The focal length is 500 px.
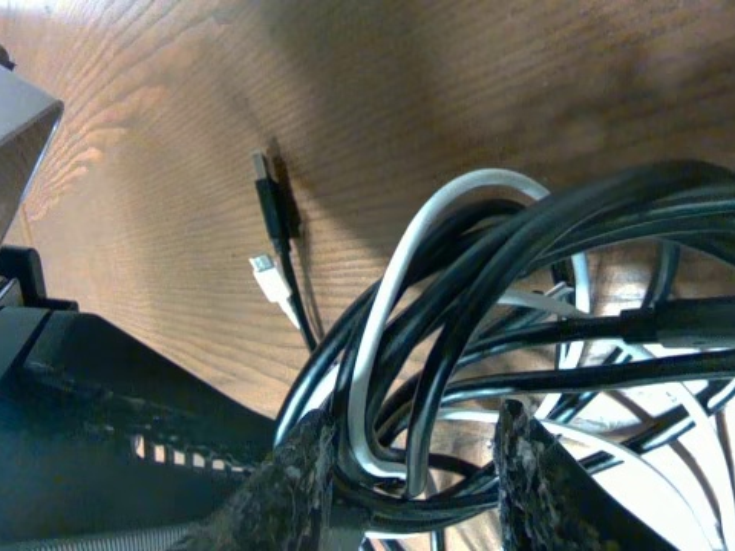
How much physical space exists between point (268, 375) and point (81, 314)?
163 millimetres

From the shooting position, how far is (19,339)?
105mm

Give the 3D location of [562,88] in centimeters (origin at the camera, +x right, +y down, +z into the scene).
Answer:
(4.8, -4.6, 11.9)

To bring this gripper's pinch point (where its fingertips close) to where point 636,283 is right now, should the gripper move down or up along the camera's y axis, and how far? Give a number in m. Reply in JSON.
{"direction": "up", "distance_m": 0.032}

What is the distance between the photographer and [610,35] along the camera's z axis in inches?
4.24

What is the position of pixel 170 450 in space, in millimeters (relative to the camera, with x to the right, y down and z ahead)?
(-42, 37, 109)

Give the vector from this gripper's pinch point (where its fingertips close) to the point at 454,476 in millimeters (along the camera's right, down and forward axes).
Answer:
(24, 38, 81)

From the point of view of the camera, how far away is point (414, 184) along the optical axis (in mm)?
163

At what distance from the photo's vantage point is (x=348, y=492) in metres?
0.107

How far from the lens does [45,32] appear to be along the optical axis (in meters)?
0.505

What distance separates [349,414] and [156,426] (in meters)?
0.044

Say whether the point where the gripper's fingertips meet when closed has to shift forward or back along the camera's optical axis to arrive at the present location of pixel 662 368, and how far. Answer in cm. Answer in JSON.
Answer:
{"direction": "back", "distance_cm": 1.8}

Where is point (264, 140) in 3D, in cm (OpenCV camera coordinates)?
(-4.7, -6.2, 23.0)

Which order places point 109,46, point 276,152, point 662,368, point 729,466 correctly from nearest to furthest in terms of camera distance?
point 662,368 < point 729,466 < point 276,152 < point 109,46

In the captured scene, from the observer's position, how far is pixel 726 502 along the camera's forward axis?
0.107 metres

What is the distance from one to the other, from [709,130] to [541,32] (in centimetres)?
4.7

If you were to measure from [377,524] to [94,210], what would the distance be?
0.471m

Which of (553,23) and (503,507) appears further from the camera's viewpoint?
(553,23)

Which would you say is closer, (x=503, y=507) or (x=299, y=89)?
(x=503, y=507)

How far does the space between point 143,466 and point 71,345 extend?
30mm

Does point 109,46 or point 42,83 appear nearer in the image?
point 109,46

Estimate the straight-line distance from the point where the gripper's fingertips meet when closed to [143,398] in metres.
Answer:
0.056

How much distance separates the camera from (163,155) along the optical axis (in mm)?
328

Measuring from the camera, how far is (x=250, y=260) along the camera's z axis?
0.854ft

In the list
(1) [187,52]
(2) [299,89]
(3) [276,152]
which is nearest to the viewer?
(2) [299,89]

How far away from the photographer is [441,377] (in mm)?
86

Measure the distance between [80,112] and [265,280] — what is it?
0.340m
